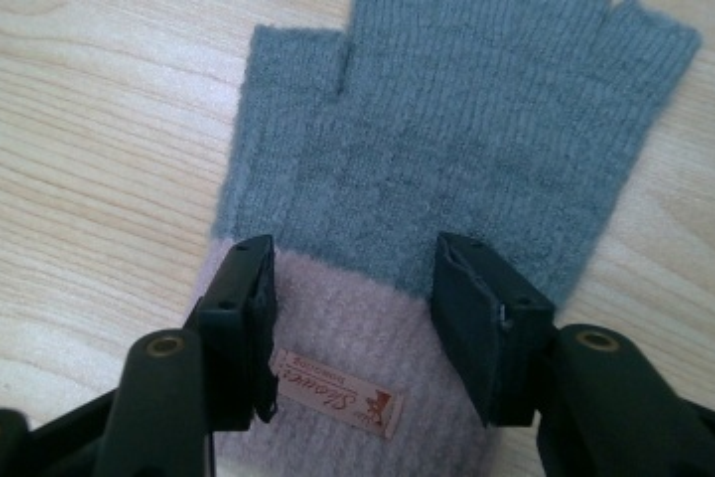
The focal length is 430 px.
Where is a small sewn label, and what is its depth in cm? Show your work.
Location: (336, 394)
Opposite edges: (328, 413), (343, 372)
Size in pixels = √((343 − 328)² + (413 − 372)²) = 44 px
Real size ≈ 1.2 cm
Distance from the camera = focal length × real size / size in pixels = 430 × 1.2 / 44 = 11.7 cm
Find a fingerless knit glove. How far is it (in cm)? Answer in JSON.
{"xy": [455, 150], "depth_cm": 12.0}
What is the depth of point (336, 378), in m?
0.117
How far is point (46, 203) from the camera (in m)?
0.133
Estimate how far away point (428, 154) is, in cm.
12.1
